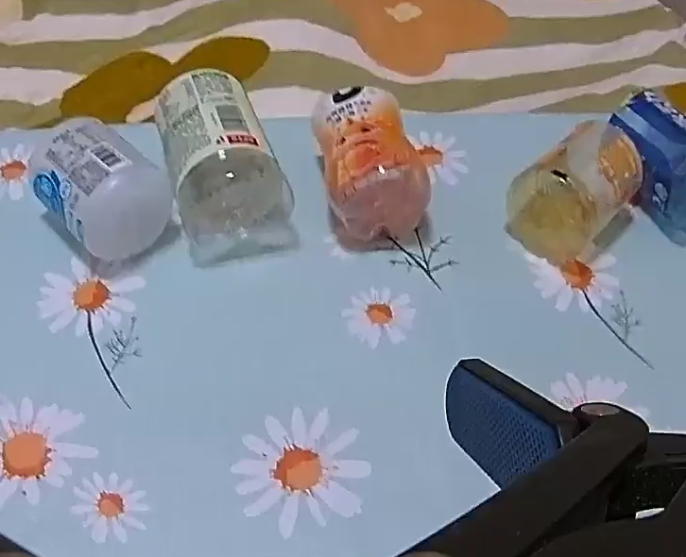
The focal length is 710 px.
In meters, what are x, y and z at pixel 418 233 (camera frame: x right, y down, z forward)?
(0.045, -0.026, 0.423)

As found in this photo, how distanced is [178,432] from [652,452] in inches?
10.47

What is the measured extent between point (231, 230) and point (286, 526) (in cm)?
17.5

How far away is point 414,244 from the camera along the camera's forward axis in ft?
1.368

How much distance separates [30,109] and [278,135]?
0.457 meters

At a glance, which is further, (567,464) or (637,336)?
(637,336)

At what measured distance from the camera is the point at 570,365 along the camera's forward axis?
1.212 feet

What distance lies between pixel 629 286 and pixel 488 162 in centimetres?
12.9

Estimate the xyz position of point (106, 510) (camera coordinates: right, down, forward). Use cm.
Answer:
(-10.4, 10.8, 29.7)

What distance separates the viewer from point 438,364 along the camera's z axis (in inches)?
14.32

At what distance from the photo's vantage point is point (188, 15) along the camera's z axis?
0.858 m

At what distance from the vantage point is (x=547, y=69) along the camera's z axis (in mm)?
850

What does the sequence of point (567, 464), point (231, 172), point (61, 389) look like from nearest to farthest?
point (567, 464)
point (61, 389)
point (231, 172)

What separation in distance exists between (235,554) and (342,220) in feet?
0.631

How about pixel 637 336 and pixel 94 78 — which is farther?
pixel 94 78

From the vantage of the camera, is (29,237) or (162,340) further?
(29,237)

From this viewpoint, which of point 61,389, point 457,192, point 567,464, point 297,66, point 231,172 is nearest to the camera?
point 567,464

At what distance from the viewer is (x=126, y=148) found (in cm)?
37.3

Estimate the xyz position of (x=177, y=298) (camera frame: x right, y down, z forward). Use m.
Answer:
(-0.090, 0.012, 0.378)

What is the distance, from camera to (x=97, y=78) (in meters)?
0.809

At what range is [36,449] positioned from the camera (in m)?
0.310

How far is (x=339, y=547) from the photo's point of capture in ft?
0.978

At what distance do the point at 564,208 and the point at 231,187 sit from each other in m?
0.187
